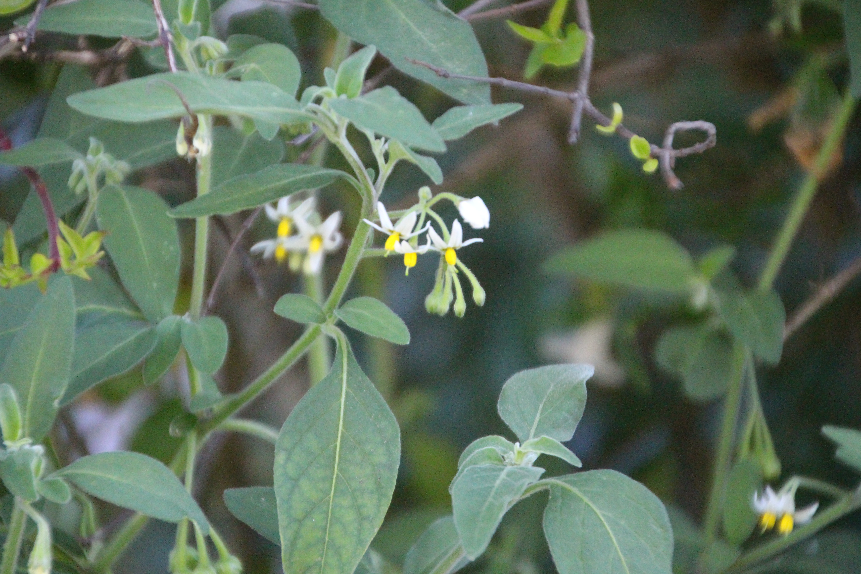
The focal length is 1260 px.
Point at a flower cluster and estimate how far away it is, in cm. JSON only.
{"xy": [439, 244], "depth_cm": 24.8}
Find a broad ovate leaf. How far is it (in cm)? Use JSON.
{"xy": [134, 485], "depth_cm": 22.8}
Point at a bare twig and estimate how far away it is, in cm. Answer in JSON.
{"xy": [603, 119], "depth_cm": 25.9}
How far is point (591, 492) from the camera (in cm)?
23.7
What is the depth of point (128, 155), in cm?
28.1
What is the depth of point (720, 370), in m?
0.366
